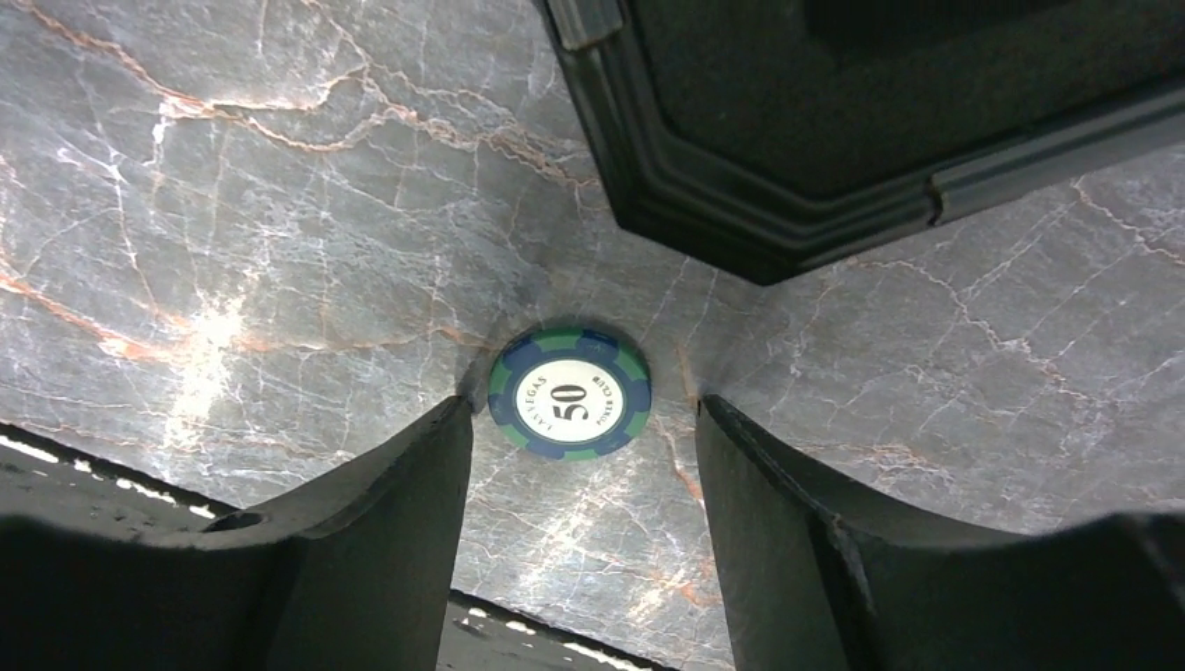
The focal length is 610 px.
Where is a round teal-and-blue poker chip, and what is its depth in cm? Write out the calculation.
Location: (569, 378)
Edge pixels: (489, 393), (650, 393)
Span in pixels = 650 − 489 = 161 px
Actual span ≈ 3.9 cm
Distance = focal length × actual span ÷ span in pixels = 610 × 3.9 ÷ 161 = 14.8 cm
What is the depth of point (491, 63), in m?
0.107
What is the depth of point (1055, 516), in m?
0.174
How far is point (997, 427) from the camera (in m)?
0.155
